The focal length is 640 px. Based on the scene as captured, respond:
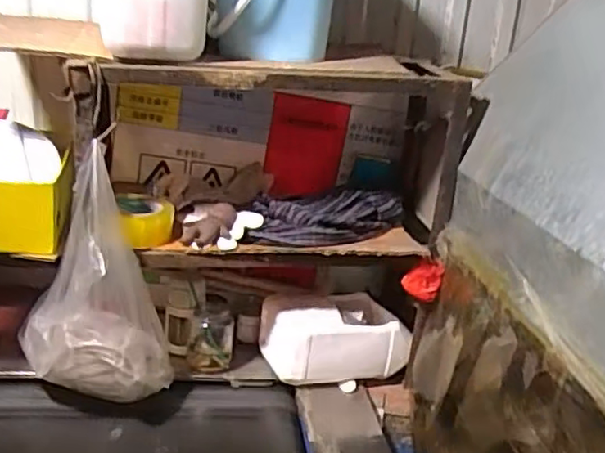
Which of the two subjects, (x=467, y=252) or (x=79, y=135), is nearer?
(x=79, y=135)

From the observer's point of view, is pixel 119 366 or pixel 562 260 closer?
pixel 562 260

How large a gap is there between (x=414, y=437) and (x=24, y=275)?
0.809m

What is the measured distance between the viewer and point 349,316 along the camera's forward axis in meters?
1.169

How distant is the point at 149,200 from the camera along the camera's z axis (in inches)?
42.69

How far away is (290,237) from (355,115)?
372 mm

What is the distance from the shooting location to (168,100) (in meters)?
1.175

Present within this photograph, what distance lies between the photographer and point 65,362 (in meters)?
0.970

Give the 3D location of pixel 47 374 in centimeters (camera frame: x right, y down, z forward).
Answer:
(-41.0, 23.7, 102.4)

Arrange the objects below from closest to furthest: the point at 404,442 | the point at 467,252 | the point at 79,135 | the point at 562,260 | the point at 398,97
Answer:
the point at 562,260 < the point at 79,135 < the point at 467,252 < the point at 404,442 < the point at 398,97

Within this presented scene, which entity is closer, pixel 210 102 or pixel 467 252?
pixel 467 252

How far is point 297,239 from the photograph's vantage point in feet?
3.468

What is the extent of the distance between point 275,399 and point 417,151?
0.545m

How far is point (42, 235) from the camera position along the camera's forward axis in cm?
94.1

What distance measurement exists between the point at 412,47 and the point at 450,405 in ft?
2.475

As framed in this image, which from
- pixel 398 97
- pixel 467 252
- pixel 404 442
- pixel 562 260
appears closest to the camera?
pixel 562 260

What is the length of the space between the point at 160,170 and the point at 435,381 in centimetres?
63.6

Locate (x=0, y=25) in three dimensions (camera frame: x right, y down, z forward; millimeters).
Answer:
(-479, -319, 1014)

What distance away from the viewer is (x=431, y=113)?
3.837 ft

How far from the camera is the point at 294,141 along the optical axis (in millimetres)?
1242

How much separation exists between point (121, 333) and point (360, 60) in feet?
1.932

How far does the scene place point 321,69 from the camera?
1007mm

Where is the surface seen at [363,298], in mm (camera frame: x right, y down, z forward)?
(125, 148, 1310)
